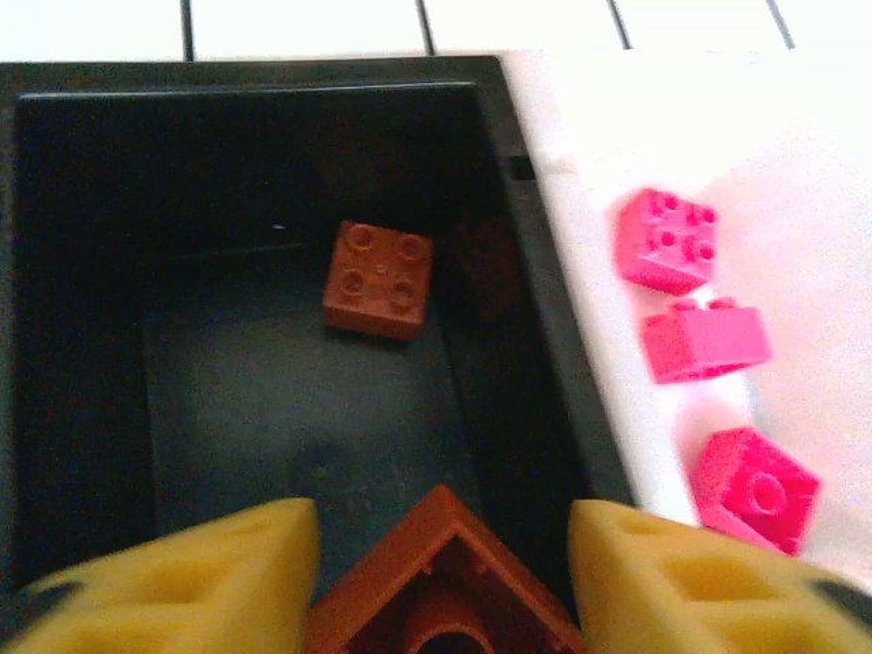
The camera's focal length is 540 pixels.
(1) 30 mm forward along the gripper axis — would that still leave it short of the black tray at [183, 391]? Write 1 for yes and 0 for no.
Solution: 1
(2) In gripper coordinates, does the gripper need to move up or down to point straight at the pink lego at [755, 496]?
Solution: Down
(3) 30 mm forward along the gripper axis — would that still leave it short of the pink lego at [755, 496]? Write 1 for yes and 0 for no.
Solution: 1
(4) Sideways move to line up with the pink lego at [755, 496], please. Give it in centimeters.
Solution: Right 10.5 cm
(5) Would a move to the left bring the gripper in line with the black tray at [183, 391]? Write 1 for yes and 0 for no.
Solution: 1
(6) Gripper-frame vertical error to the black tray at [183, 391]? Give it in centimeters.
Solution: Down 2.0 cm
